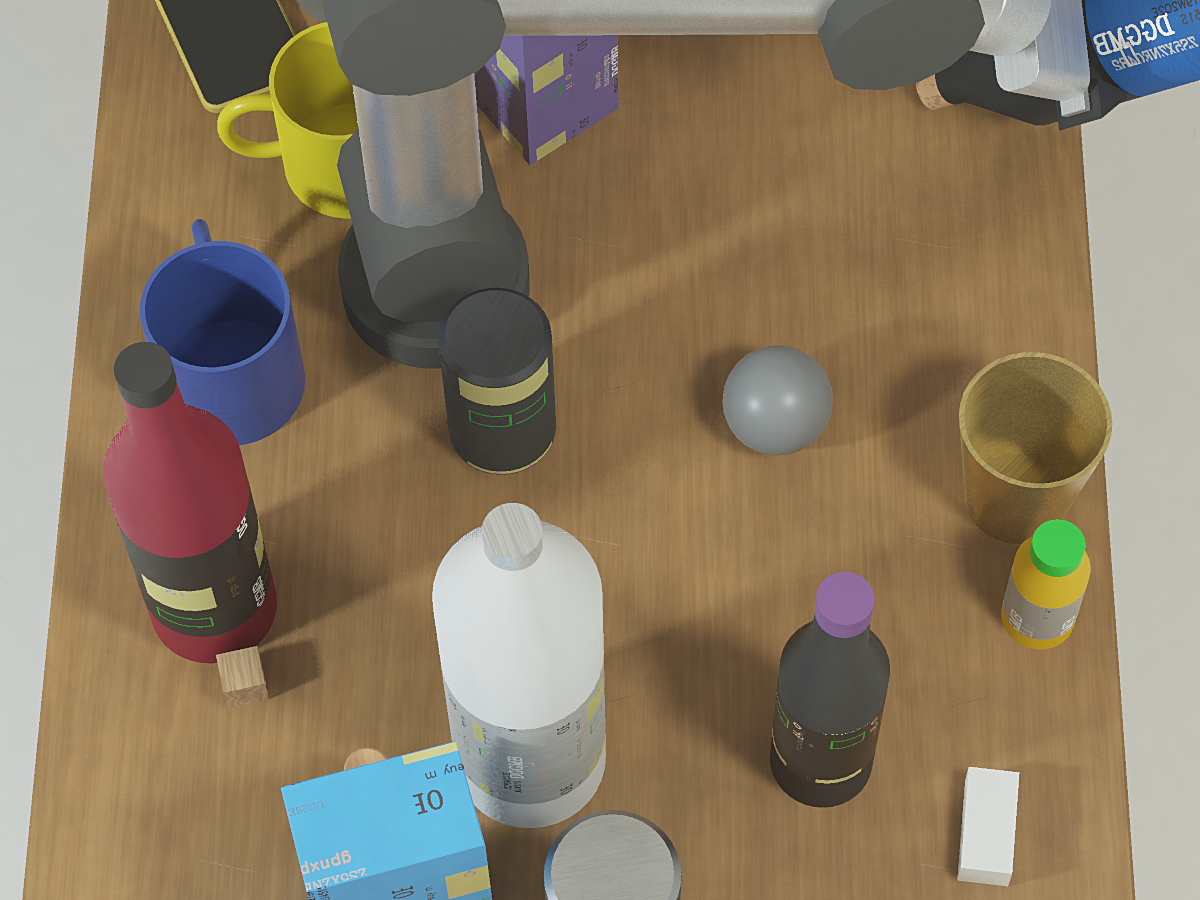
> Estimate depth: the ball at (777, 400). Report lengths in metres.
About 1.86 meters.
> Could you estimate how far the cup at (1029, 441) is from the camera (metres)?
About 1.89 meters.
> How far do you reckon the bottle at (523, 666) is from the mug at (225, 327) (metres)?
About 0.45 meters.
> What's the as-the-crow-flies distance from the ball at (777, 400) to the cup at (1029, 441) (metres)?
About 0.16 meters.
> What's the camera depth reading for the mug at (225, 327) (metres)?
About 1.95 meters.
